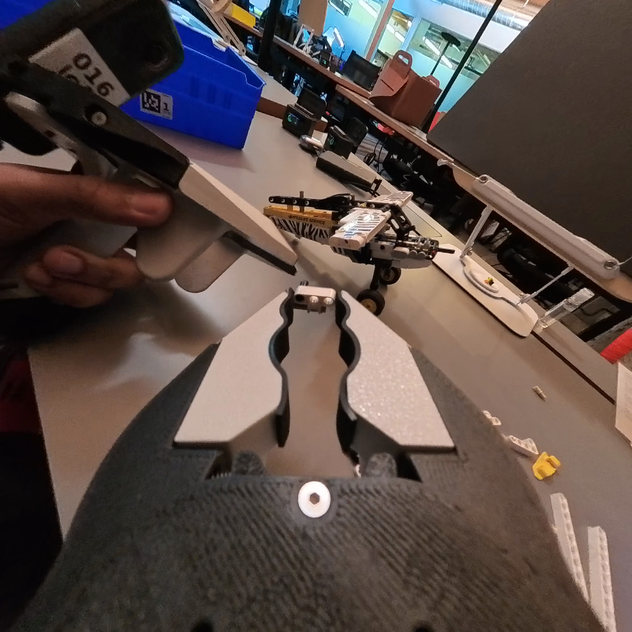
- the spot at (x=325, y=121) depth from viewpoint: 84.5 centimetres
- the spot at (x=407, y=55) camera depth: 180.6 centimetres
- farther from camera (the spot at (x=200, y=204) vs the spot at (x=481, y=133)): the spot at (x=481, y=133)
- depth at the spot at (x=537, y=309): 54.7 centimetres
